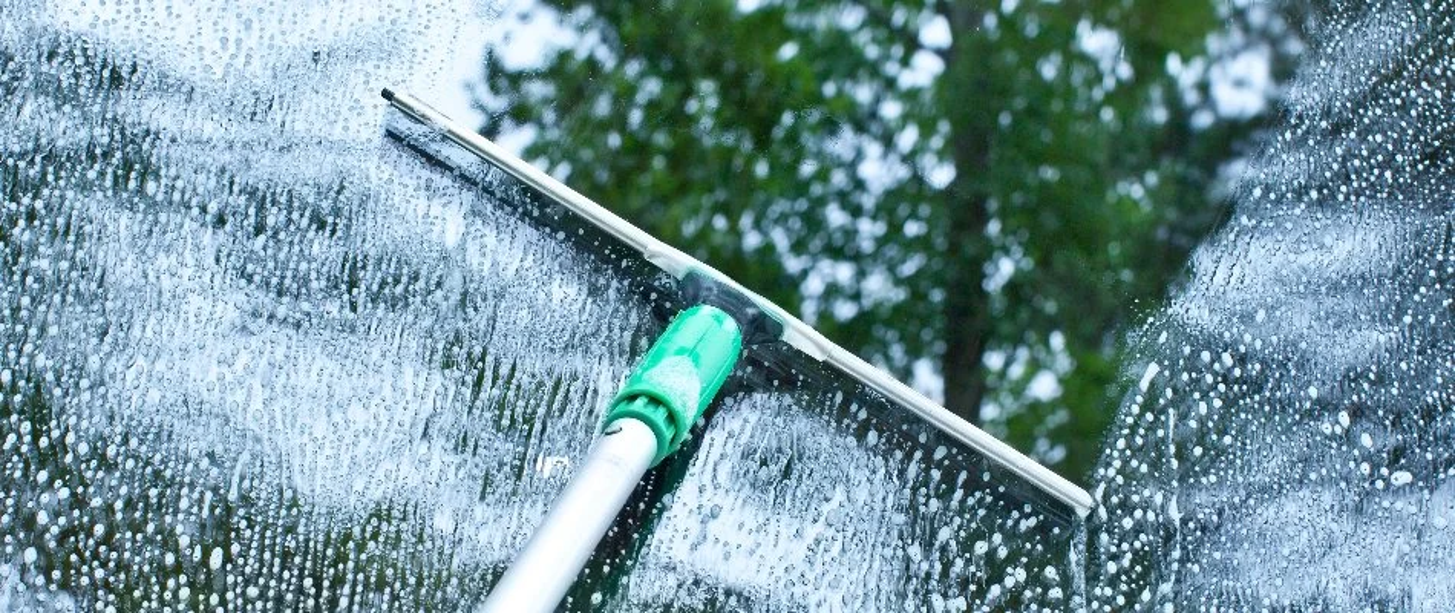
the green plastic grip at (x=679, y=376)-to-pixel (x=996, y=80) depth gap ... 18.9 cm
depth at pixel (x=1108, y=386) ... 108.3 cm
pixel (x=792, y=190) distance from viewpoint ... 110.8 cm
estimated depth of pixel (x=958, y=265) ... 110.2 cm
